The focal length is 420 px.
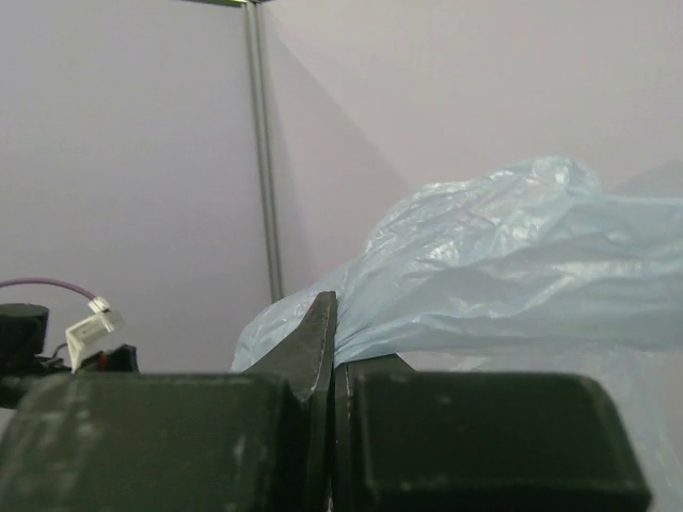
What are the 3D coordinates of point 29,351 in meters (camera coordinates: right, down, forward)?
(-0.362, 0.111, 0.477)

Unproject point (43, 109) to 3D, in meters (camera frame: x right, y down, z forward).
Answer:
(-0.509, -0.248, 0.701)

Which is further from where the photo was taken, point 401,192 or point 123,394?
point 401,192

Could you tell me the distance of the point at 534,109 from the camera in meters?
0.570

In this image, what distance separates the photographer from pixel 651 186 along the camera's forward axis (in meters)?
0.505

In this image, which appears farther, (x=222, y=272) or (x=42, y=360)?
(x=222, y=272)

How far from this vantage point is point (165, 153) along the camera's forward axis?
858 mm

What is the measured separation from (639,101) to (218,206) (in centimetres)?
80.5

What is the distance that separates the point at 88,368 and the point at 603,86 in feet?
2.333

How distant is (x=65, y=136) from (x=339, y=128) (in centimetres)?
49.4

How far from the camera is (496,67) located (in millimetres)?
585

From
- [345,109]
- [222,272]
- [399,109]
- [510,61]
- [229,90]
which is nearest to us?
[510,61]

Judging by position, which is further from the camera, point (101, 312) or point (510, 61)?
point (510, 61)

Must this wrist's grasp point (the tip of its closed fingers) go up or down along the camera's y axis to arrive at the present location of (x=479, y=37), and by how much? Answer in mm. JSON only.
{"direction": "up", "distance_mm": 327}

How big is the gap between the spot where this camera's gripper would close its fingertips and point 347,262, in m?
0.773

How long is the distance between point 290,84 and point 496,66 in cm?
45.2

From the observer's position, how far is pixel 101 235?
80.7 cm

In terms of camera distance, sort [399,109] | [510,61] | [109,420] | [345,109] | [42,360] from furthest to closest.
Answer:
[345,109] > [399,109] > [510,61] > [42,360] > [109,420]

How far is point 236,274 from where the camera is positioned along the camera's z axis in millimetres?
1052

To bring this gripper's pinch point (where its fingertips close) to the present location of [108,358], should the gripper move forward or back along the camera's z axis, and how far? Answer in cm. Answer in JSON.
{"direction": "forward", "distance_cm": 38.3}

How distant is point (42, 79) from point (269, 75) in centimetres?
42.3

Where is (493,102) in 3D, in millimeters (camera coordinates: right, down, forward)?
(219, -222, 604)

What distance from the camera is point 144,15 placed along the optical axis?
77.6 centimetres

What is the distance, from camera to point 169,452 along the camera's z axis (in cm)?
3.3

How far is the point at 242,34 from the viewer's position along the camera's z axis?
920 mm

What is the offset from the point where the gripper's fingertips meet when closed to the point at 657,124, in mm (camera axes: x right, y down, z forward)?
(371, -172, 334)

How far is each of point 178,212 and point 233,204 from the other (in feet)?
0.446
